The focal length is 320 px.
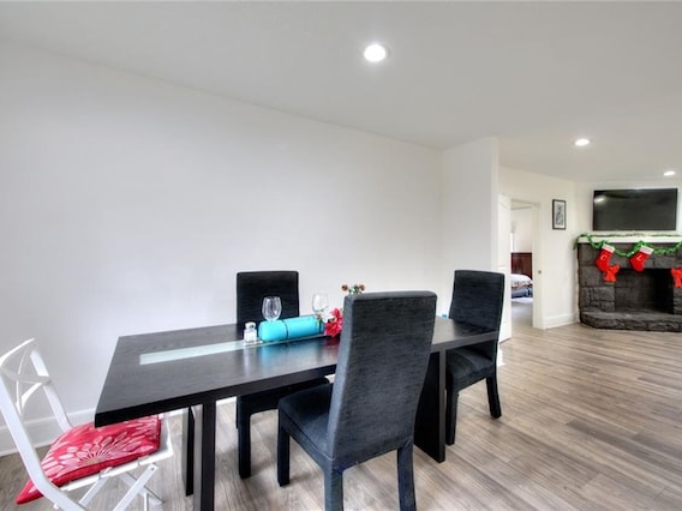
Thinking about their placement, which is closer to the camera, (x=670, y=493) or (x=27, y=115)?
(x=670, y=493)

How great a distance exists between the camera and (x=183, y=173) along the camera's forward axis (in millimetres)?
2604

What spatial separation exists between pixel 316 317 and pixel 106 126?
2.01 meters

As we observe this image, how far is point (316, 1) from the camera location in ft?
5.48

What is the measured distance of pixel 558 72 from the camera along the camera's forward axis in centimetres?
222

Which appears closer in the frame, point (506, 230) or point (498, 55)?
point (498, 55)

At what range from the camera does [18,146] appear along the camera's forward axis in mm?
2142

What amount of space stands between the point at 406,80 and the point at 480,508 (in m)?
2.71

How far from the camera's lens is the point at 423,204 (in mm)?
3999

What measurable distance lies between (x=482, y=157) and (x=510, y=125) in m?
0.50

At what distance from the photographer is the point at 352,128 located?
11.2 ft

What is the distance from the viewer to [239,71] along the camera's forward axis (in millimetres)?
2363

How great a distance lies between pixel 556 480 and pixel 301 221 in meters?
2.62

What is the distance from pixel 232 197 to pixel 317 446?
2096 millimetres

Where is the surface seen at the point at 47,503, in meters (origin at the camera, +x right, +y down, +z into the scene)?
(-1.48, 1.25, 1.72)

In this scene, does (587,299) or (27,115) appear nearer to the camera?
(27,115)

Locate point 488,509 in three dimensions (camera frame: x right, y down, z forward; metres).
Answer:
(0.72, 1.24, 1.55)

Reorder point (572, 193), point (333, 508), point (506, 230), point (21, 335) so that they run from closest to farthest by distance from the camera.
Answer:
point (333, 508), point (21, 335), point (506, 230), point (572, 193)

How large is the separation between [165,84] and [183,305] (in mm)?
1704

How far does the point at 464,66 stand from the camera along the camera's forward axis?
7.19 feet

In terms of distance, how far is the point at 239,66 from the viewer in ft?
7.55

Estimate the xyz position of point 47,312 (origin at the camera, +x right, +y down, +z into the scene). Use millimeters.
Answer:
(-1904, 370, 2209)

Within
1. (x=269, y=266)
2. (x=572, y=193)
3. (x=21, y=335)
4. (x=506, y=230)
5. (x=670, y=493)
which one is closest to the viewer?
(x=670, y=493)
